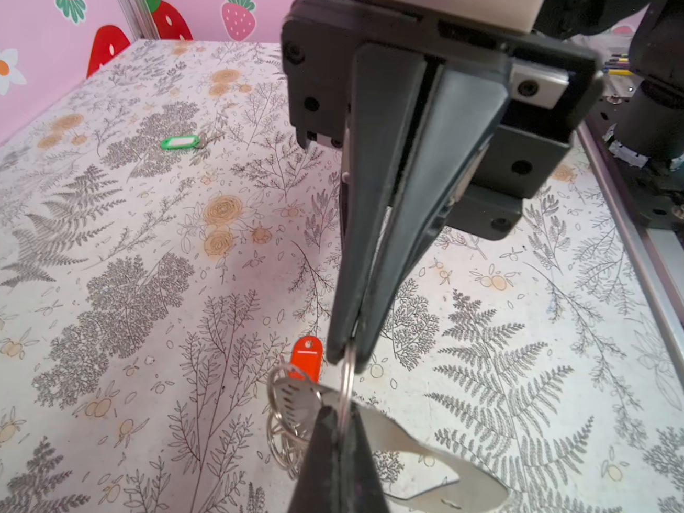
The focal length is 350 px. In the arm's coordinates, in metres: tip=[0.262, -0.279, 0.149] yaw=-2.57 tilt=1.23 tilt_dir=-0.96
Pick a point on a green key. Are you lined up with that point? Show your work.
Green key: pixel (180, 142)
Spot straight below the gripper: (363, 507)
Gap right in the picture ≈ -0.205 m
Gap up in the picture ≈ 0.339 m
Picture right, in the arm's axes = (cos(yaw), sin(yaw)) = (cos(-2.57), sin(-2.57)) = (-0.841, -0.541)
Picture up, in the arm's axes = (-sin(yaw), cos(yaw)) = (0.541, -0.841)
Move = gap right × picture right + gap up × picture up = -0.205 × (-0.841, -0.541) + 0.339 × (0.541, -0.841) = (0.356, -0.174) m
New position = tip + move = (0.262, -0.279) + (0.356, -0.174) = (0.618, -0.453) m
Length of the move = √(0.356² + (-0.174)²) = 0.396 m
Lined up (within 0.02 m)? 0.396 ≥ 0.02, so no
